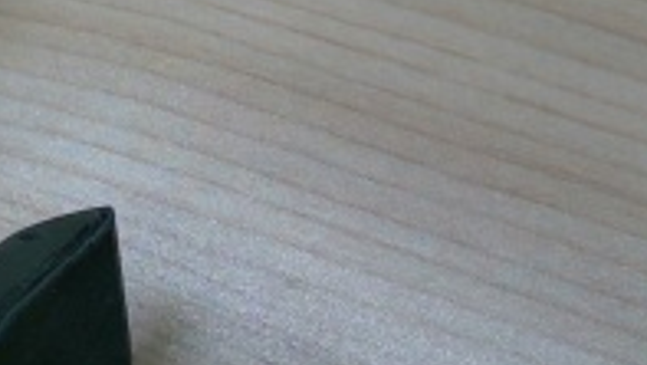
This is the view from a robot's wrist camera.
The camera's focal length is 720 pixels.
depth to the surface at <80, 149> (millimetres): 118
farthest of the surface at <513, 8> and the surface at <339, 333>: surface at <513, 8>
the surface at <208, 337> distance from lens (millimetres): 101
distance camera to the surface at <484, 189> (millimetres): 108
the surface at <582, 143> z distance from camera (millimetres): 110
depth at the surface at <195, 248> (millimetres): 108
